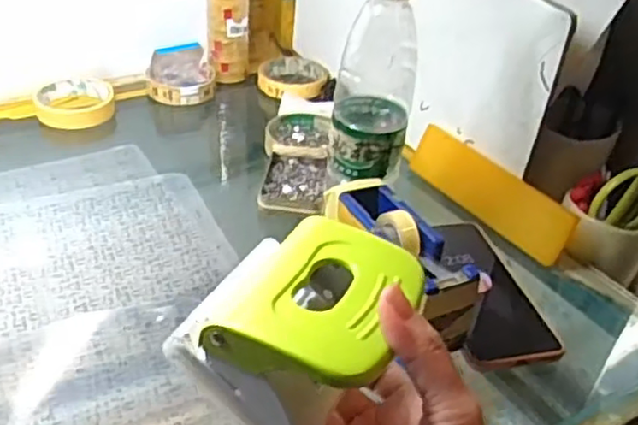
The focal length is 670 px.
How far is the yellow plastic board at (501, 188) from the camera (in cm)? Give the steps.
Endpoints: (417, 145), (566, 245)
Actual size ~ 16.8 cm
Apparent size = sqrt((566 - 417)**2 + (245 - 145)**2) = 179 px
Distance from the camera = focal length * actual size / apparent size = 670 * 16.8 / 179 = 62.9 cm
